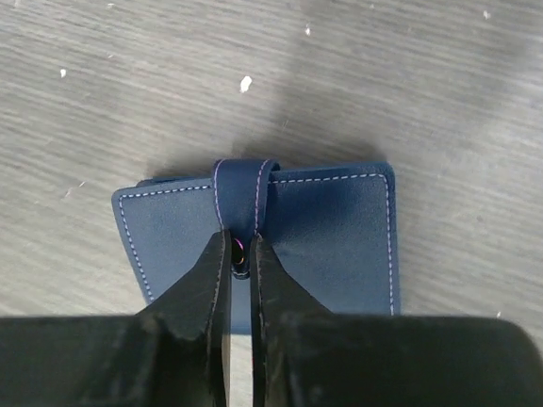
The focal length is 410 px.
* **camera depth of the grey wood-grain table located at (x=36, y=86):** 7 inches
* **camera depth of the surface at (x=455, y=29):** 5 inches
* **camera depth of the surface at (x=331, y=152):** 6 inches
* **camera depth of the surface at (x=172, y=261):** 6 inches
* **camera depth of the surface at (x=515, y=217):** 6 inches
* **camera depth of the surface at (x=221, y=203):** 6 inches
